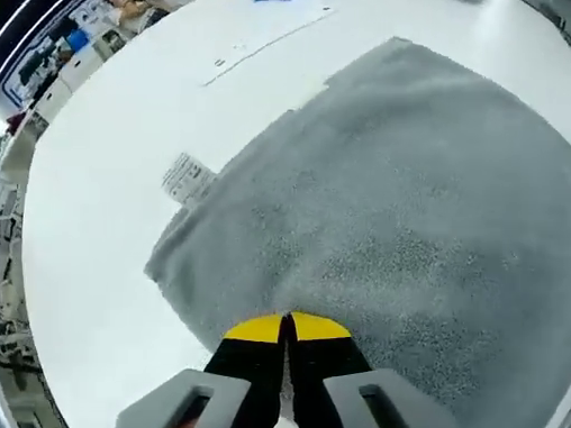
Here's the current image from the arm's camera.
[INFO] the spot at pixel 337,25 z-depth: 24 centimetres.
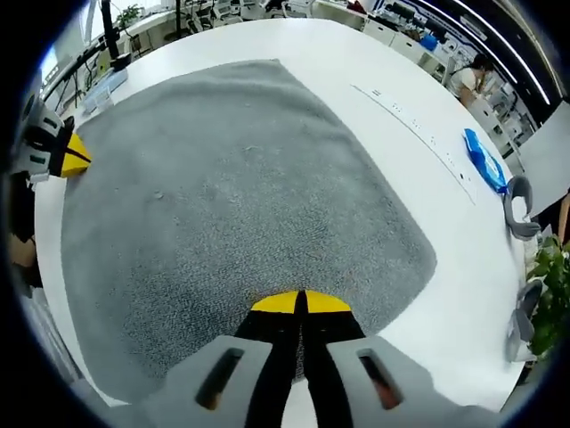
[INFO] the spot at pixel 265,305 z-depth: 9 centimetres.
